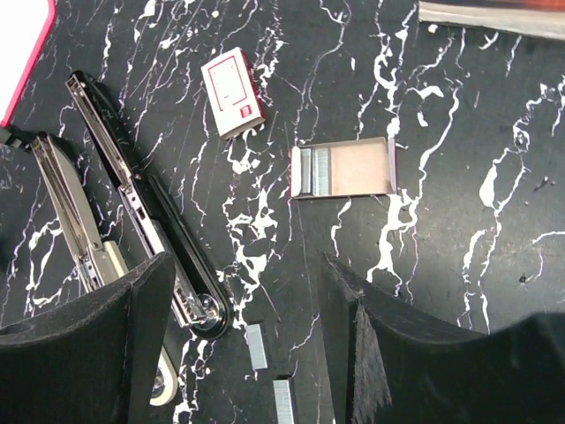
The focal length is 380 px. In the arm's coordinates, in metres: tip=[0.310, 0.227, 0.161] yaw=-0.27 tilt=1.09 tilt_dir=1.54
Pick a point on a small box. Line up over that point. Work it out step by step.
Small box: pixel (228, 75)
Spot straight below the gripper: (334, 268)
Offset right in the image ~ -0.080 m
Offset up in the image ~ 0.162 m
Image right, in the arm's axes = (cos(yaw), sin(yaw)) = (cos(-0.27), sin(-0.27)) = (0.964, -0.267)
Image up, in the arm's axes = (-sin(yaw), cos(yaw)) = (0.267, 0.964)
Move = offset right * image right + offset up * image up = -0.080 * (0.964, -0.267) + 0.162 * (0.267, 0.964) = (-0.034, 0.178) m
New position = tip + move = (0.310, 0.227) + (-0.034, 0.178) = (0.276, 0.405) m
Distance to move = sqrt((-0.034)**2 + 0.178**2) = 0.181 m
Lined up before moving (within 0.02 m)? 0.181 >= 0.02, so no
